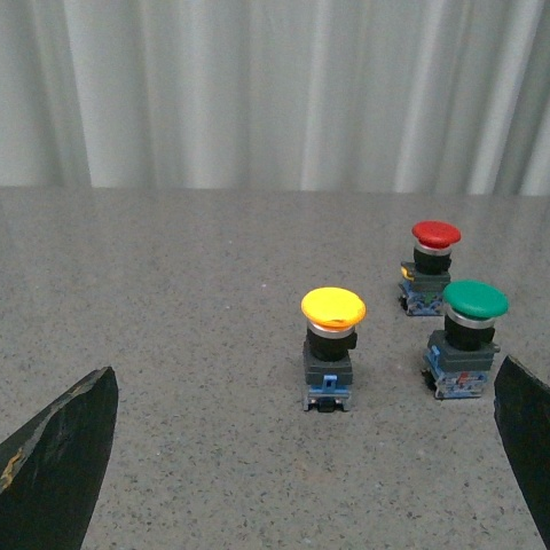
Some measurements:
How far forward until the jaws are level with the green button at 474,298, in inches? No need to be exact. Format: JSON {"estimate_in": 6}
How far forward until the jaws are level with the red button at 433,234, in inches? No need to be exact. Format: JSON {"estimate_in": 10}
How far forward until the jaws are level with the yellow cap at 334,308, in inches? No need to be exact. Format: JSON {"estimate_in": 6}
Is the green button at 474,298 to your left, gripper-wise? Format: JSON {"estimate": false}
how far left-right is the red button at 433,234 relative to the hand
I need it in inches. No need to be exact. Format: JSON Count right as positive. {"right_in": 5}
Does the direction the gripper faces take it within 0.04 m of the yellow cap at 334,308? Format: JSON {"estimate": false}
